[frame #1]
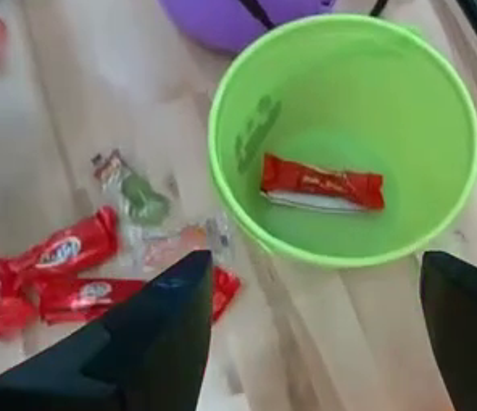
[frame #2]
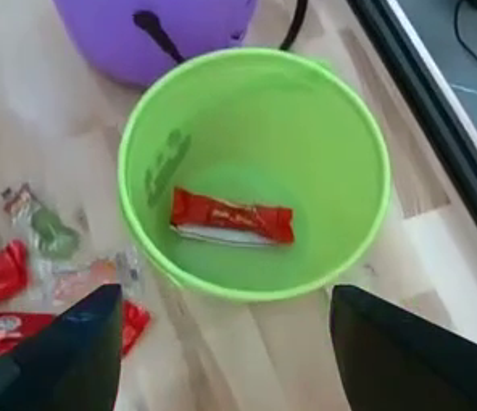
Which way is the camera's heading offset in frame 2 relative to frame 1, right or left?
right

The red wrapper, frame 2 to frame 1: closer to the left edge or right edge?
right edge

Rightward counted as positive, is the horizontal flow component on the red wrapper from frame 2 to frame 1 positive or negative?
positive

